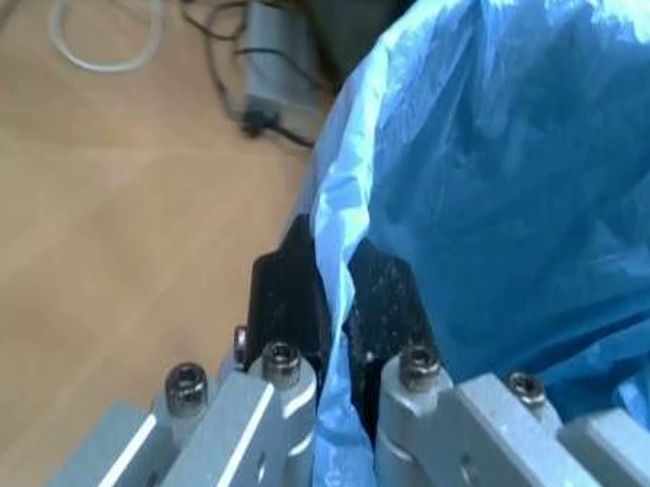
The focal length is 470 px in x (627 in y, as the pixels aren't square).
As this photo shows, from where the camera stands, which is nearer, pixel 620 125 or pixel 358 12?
pixel 620 125

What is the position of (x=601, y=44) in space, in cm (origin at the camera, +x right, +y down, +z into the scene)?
(9.8, -5.3, 17.4)

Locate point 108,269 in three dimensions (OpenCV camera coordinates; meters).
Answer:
(-0.282, 0.025, 0.587)

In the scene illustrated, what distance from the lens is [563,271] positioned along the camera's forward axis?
9.03 inches

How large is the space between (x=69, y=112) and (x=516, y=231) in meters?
0.70

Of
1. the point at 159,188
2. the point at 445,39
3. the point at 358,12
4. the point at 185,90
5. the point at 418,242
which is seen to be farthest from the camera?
the point at 358,12

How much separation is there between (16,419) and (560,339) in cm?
50.0

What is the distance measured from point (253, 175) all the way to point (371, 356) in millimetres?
692

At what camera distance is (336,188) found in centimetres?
11.4

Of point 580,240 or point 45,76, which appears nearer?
point 580,240

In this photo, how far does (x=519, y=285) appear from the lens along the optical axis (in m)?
0.23

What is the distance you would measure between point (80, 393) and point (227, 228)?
26.9 centimetres

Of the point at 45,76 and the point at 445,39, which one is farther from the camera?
the point at 45,76

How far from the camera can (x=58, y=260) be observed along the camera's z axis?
1.868 feet

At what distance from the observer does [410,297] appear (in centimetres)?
10.9

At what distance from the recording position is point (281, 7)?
1082 mm

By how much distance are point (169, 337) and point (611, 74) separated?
0.51m

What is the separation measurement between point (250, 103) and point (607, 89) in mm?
689

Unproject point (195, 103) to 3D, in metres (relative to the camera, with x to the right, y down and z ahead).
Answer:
(-0.230, -0.186, 0.814)

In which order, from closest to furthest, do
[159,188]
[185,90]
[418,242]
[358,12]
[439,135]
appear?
[439,135] < [418,242] < [159,188] < [185,90] < [358,12]

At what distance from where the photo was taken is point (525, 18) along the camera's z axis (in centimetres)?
16.4

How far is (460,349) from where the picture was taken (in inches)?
9.92

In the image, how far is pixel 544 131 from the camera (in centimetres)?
19.4
